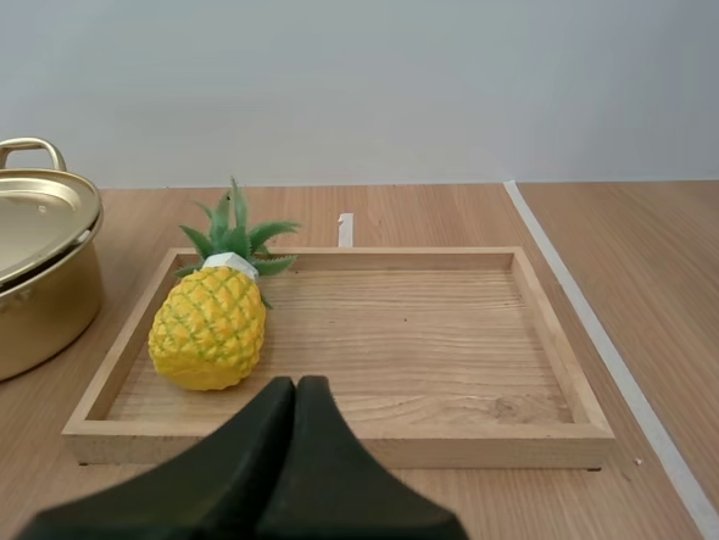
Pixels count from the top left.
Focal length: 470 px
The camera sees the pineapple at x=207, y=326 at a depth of 23 centimeters.
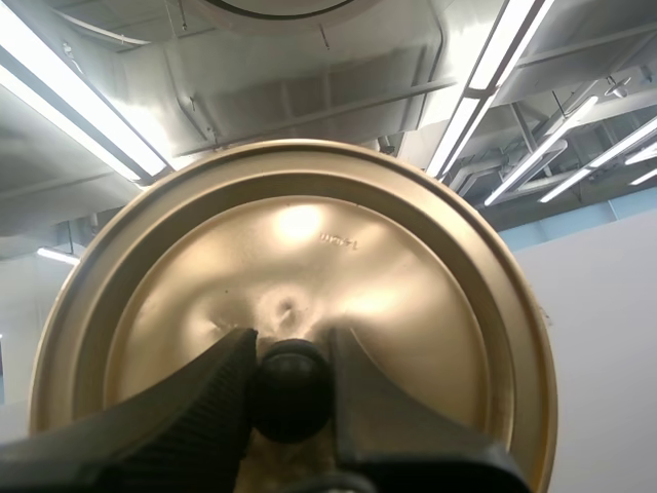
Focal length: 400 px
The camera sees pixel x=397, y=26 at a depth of 192 centimeters.
